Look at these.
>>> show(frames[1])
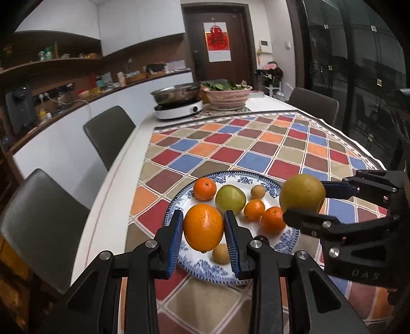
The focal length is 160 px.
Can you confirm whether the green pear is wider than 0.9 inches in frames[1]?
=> Yes
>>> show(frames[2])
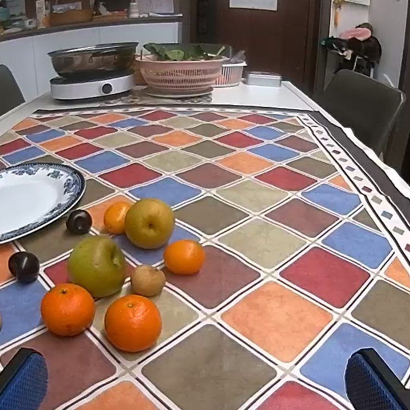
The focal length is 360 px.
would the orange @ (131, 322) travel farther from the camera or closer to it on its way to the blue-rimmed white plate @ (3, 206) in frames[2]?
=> Farther
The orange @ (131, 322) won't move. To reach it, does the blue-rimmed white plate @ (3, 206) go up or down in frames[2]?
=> Down
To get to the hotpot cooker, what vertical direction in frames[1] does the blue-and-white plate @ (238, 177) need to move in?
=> Up
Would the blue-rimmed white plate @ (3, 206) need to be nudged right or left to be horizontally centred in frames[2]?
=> Right
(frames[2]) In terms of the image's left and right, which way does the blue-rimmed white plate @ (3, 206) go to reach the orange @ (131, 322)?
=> Right
